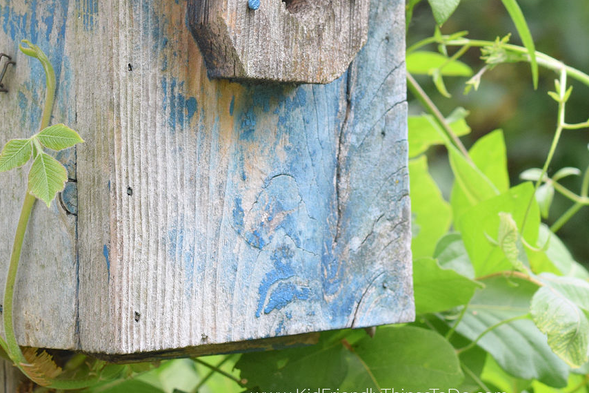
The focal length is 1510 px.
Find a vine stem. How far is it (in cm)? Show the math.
Position in the image: (23, 221)
Edge pixels: (13, 362), (45, 56)
Apparent size = √((45 - 13)² + (362 - 56)²) = 308 px
Actual size ≈ 11.0 cm
Distance from the camera = focal length × actual size / apparent size = 1510 × 11.0 / 308 = 53.9 cm
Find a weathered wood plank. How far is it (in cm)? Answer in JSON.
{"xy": [233, 152], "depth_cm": 56.2}
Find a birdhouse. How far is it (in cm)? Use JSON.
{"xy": [165, 39], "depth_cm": 54.2}
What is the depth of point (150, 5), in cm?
53.7
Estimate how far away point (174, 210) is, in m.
0.543
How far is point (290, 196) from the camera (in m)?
0.580
